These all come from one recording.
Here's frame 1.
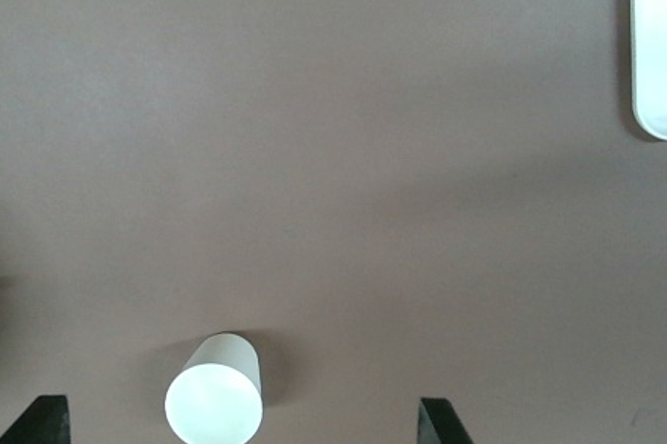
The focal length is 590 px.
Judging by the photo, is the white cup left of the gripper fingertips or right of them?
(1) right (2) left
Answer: (2) left
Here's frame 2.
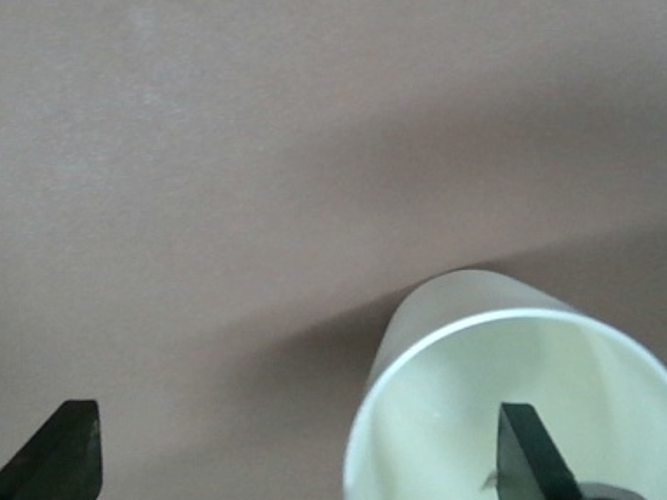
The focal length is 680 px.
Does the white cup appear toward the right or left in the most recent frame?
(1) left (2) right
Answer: (2) right
